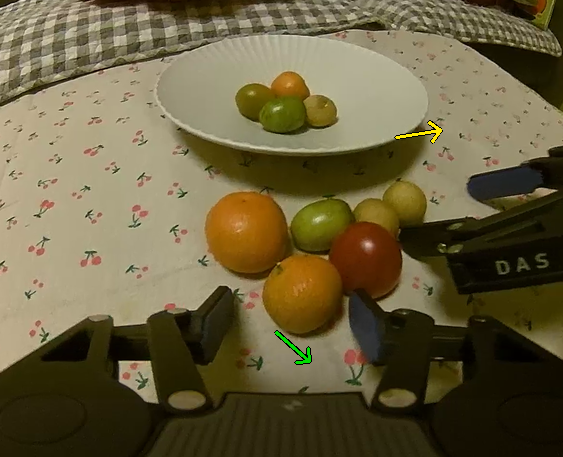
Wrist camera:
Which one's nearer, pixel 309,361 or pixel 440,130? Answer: pixel 309,361
